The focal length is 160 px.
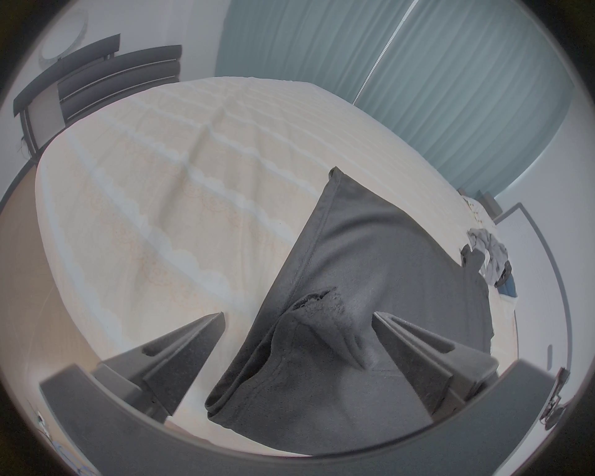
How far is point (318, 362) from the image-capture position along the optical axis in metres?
0.095

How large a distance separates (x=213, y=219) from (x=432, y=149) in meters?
1.802

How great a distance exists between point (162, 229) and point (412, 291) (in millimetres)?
273

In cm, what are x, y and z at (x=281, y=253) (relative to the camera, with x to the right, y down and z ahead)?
(-1.3, 1.3, 13.9)

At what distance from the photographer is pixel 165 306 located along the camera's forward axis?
0.085 meters

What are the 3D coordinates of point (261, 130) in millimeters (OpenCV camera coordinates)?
(-57, -177, 232)

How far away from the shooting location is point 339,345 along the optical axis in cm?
10.3

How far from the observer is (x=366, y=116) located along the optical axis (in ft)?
2.399

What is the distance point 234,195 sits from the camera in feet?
0.494

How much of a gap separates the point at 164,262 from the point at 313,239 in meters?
0.129

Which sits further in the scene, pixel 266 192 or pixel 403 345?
pixel 266 192

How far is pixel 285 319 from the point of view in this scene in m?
0.102

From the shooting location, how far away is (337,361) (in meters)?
0.099

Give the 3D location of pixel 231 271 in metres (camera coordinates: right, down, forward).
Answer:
(-0.050, 0.026, 0.115)

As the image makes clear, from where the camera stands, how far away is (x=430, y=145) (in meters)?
1.054

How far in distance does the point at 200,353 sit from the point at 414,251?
27.2 cm

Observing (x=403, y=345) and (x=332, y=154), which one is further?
(x=332, y=154)

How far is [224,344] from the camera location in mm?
89

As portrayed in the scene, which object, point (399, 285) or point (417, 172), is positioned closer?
point (399, 285)

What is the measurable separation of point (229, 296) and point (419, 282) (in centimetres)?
22.9

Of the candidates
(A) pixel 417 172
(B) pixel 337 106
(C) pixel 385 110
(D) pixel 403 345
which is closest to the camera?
(D) pixel 403 345

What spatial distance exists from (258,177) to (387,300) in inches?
7.74

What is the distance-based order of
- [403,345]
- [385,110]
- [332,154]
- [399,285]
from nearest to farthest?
[403,345] → [399,285] → [332,154] → [385,110]
